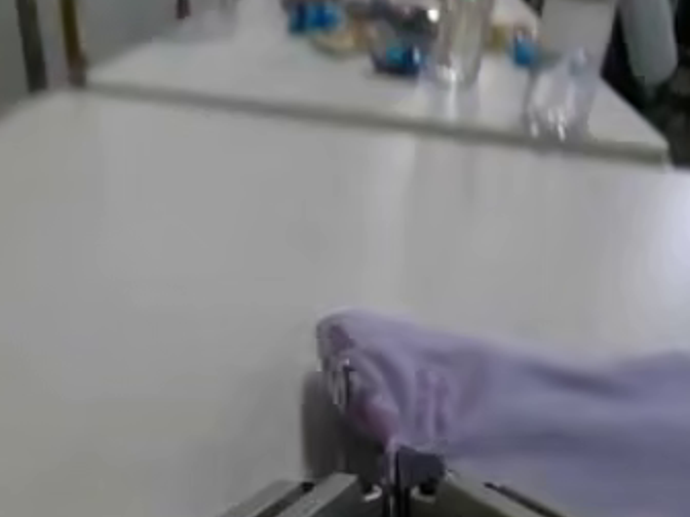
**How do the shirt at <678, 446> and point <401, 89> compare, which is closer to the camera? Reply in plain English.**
The shirt at <678, 446> is the nearer one.

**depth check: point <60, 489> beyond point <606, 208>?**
Nope.

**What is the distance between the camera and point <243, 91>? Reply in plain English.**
Looks like 69.9cm.

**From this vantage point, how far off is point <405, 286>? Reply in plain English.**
Looks like 38.3cm.

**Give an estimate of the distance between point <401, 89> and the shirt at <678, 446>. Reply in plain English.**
The distance is about 56.6cm.

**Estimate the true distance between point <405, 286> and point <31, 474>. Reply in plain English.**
Roughly 21.4cm.

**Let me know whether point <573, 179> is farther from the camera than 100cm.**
Nope.

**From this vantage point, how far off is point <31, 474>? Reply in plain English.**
Its depth is about 24.0cm.

